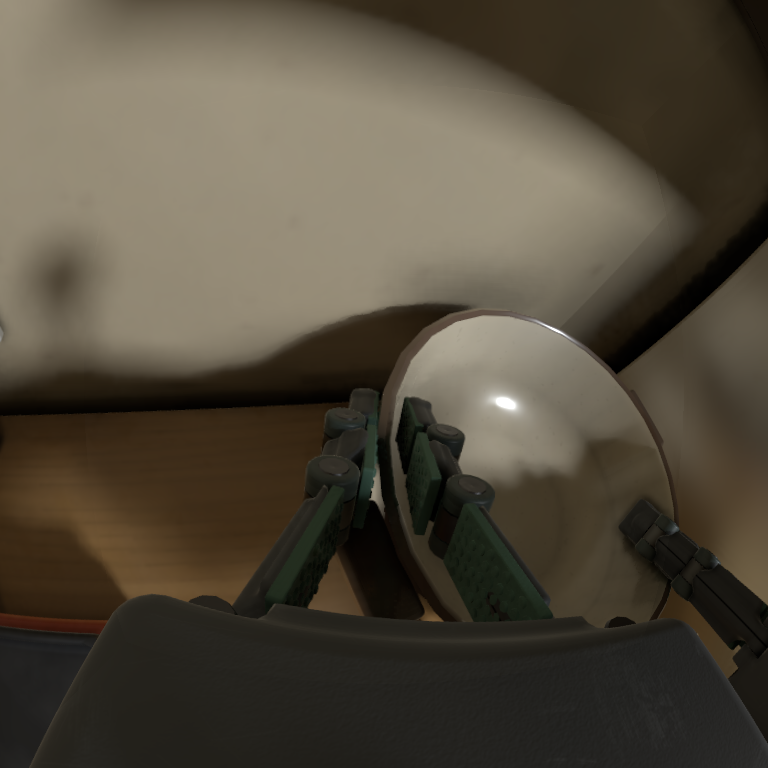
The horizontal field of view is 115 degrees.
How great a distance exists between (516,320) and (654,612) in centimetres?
19.3

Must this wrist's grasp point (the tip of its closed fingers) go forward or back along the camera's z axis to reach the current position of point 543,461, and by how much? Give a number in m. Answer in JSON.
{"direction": "forward", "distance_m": 0.092}

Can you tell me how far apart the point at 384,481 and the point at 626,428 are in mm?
198

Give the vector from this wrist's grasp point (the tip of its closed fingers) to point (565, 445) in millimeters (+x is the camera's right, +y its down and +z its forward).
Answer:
(133, 24, 92)

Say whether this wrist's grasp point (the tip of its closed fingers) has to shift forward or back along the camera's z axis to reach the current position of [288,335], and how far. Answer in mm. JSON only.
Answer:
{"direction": "forward", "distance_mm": 71}

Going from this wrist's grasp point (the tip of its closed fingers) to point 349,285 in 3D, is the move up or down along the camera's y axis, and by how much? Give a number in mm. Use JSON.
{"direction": "up", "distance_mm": 79}

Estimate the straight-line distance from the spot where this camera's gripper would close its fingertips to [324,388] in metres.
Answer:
0.15

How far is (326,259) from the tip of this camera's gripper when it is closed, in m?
0.10

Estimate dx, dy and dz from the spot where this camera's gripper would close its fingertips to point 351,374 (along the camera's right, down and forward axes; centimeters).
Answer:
(-2.8, -3.0, 13.4)

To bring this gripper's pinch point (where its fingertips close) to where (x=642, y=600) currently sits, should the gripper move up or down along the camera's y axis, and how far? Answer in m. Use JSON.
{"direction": "down", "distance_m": 0.101}

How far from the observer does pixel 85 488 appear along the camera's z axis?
0.639 ft

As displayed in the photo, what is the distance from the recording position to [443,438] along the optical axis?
14.3cm

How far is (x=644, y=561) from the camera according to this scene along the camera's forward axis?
0.18 metres

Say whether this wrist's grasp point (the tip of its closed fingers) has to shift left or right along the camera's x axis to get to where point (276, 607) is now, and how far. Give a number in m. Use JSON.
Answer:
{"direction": "left", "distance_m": 0.018}

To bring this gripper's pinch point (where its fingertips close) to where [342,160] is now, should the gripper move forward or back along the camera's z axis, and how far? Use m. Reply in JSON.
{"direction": "back", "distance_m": 0.025}

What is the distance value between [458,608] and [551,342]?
177 millimetres

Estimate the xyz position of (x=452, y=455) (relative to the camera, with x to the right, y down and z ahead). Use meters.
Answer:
(0.027, 0.028, 0.145)

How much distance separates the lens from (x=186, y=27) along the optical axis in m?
0.07

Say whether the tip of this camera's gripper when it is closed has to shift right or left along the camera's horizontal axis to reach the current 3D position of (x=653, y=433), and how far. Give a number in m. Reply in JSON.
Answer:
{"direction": "right", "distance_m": 0.184}

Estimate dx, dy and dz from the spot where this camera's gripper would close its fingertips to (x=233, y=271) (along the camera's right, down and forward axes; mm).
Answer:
(-80, -80, 12)
